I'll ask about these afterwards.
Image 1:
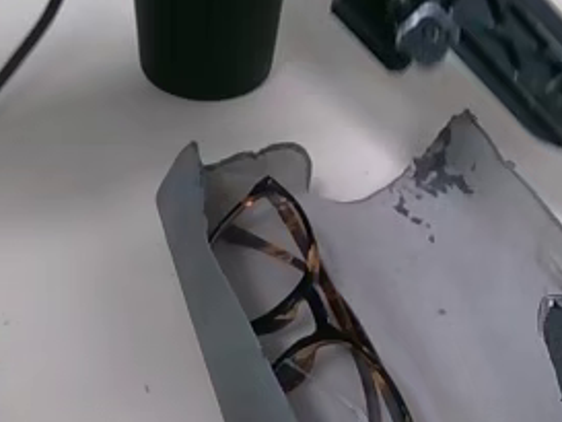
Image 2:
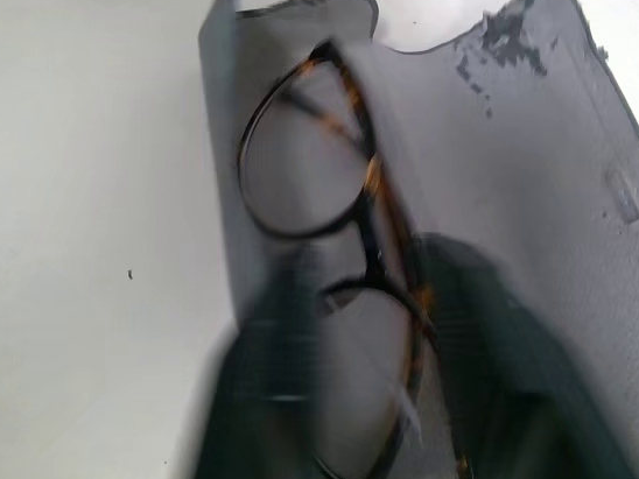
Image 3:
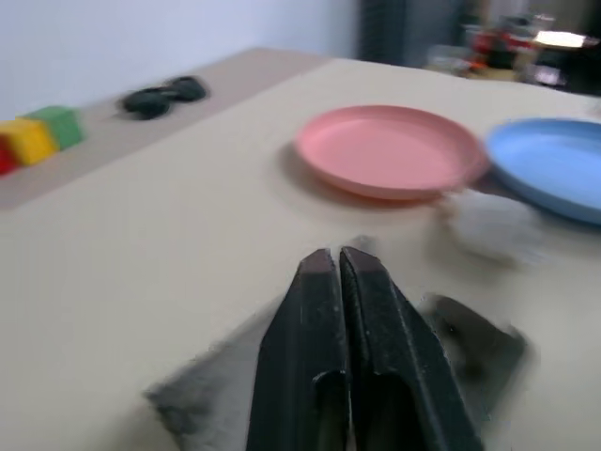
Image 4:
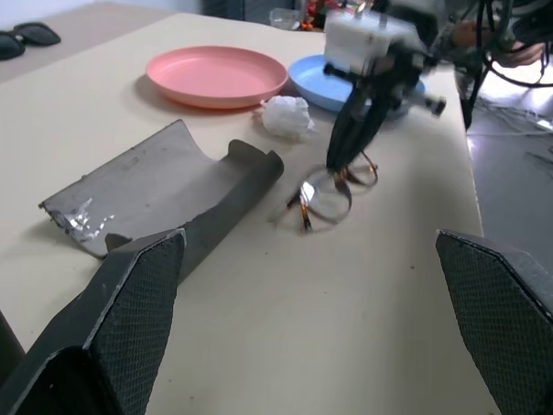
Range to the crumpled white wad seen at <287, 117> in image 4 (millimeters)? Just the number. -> 387
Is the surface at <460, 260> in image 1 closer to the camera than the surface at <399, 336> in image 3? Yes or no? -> no
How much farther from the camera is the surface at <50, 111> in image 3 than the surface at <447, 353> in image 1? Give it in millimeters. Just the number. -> 164
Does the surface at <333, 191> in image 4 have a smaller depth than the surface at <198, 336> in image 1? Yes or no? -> no
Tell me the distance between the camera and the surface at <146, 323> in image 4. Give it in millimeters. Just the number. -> 73
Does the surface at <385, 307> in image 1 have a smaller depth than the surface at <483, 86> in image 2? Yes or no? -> no
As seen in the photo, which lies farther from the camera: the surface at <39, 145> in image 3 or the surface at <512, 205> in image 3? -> surface at <39, 145> in image 3
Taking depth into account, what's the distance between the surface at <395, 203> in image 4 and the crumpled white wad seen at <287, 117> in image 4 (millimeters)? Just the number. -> 147
